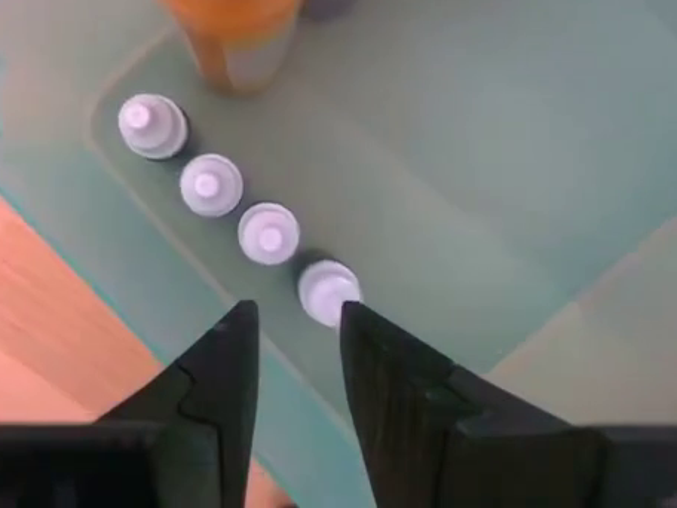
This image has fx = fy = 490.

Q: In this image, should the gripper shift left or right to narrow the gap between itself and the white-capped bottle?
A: left
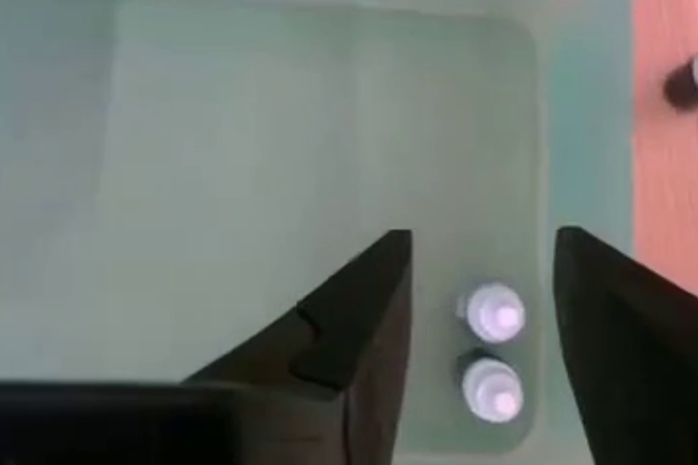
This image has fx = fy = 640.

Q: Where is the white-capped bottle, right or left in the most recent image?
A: right
